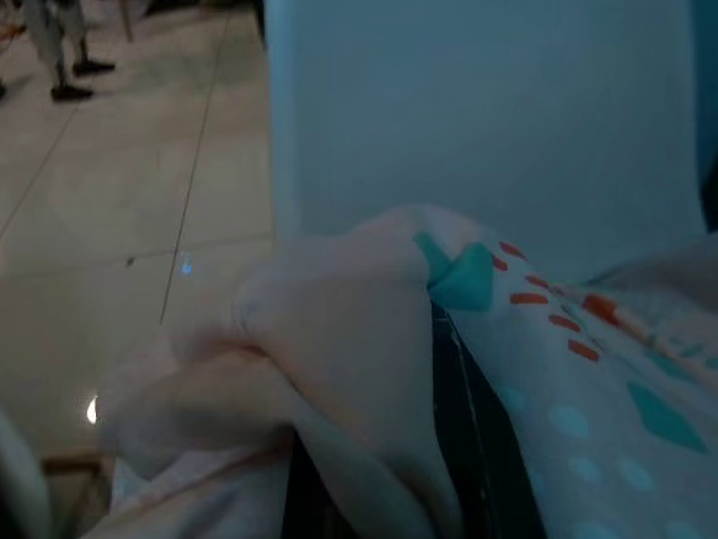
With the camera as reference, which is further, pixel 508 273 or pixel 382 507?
pixel 508 273

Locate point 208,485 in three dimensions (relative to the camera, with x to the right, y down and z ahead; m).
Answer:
(-0.024, 0.034, 0.080)

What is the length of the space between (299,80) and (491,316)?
278 millimetres

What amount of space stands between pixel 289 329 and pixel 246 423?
16 millimetres

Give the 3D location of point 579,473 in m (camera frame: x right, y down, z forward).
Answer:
(0.033, 0.030, 0.075)

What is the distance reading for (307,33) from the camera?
32.7 cm

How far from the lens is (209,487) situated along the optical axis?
0.080m

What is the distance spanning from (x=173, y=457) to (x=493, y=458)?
56mm

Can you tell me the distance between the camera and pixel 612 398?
9.1 cm

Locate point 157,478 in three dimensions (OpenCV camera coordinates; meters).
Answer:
(-0.035, 0.036, 0.088)

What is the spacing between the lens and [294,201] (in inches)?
14.51

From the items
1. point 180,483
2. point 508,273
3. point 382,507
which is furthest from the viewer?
point 508,273

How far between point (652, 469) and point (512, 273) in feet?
0.163

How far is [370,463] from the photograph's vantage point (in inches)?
2.43

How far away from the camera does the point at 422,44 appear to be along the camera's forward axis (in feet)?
1.148

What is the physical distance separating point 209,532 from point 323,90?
1.026 ft

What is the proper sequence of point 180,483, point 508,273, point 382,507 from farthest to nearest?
point 508,273 → point 180,483 → point 382,507

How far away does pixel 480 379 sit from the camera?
2.78 inches

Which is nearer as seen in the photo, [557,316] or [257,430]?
[257,430]

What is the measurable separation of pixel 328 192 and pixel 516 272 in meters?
0.267

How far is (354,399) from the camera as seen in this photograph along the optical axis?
2.64 inches

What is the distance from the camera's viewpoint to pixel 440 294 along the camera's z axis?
4.29 inches

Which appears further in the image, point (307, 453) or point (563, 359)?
point (563, 359)
